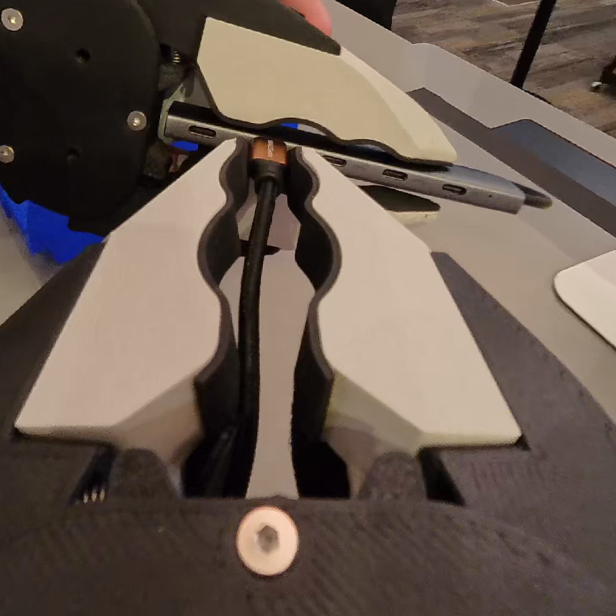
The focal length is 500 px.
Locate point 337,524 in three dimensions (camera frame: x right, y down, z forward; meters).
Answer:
(0.003, 0.021, 0.058)

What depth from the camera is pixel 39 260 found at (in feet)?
1.410

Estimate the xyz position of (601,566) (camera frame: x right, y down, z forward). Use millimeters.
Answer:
(30, 25, 62)

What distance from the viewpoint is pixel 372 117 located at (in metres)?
0.145

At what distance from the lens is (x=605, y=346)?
1.438 feet

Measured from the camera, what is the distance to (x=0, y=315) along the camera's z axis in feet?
1.283

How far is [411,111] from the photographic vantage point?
0.150 meters

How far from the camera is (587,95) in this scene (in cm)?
222.8

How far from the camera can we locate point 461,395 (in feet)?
0.245

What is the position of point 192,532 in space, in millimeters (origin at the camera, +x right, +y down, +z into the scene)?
(-12, 21, 56)

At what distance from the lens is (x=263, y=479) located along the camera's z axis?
0.341 metres

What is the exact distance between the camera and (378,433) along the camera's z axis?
0.237 feet
